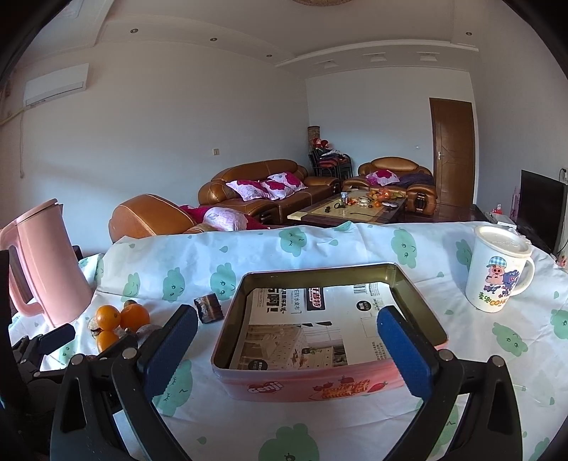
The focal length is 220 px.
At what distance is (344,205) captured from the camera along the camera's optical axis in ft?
6.148

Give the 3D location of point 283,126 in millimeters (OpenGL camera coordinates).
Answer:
(-64, 2174, -3593)

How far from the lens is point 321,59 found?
284.0 centimetres

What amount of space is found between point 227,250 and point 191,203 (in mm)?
2479

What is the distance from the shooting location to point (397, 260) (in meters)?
0.297

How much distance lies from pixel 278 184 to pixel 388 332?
2841 mm

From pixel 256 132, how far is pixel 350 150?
6.493ft

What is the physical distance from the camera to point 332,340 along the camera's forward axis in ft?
0.690

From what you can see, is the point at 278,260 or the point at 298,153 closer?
the point at 278,260

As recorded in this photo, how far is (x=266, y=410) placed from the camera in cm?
14.4

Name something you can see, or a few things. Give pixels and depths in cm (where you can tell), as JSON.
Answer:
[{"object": "white cartoon mug", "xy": [497, 270]}, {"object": "pink tin box", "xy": [330, 355], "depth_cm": 19.3}]

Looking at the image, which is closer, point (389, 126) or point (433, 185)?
point (433, 185)

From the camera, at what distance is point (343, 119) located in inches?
150.76

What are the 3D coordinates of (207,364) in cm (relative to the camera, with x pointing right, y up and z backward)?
(-8.2, -12.4, -19.1)

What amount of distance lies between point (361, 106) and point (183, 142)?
338.1 cm

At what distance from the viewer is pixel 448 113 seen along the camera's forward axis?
103.64 inches

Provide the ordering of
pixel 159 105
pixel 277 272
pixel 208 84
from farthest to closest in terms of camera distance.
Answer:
pixel 208 84 → pixel 159 105 → pixel 277 272

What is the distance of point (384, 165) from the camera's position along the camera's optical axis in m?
3.433
